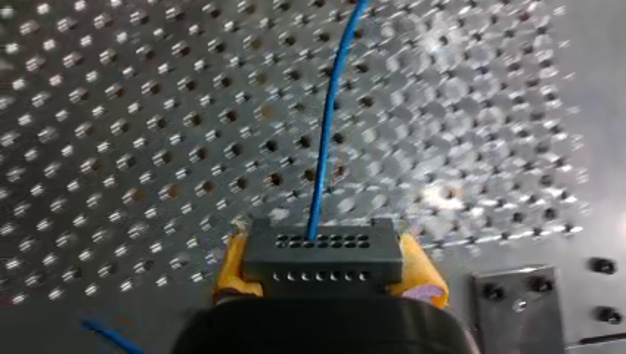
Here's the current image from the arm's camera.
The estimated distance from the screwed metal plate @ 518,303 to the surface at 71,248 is 257 mm.
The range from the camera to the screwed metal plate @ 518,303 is 261 mm.
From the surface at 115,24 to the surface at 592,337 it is 333 mm.
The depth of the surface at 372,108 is 259 mm.
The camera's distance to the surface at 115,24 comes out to 249 mm.
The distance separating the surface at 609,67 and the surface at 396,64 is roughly 130 mm.
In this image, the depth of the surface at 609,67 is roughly 268 mm.
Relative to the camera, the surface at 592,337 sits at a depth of 269 mm.
